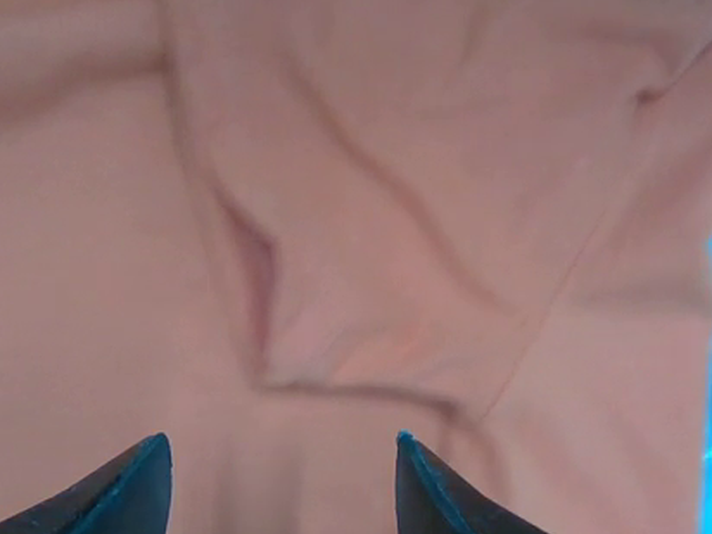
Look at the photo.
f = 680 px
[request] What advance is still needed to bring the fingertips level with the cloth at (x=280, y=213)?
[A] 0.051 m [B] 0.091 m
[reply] B
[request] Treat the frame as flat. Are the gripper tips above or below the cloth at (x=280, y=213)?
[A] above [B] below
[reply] B
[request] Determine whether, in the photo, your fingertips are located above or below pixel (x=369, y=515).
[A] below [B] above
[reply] B
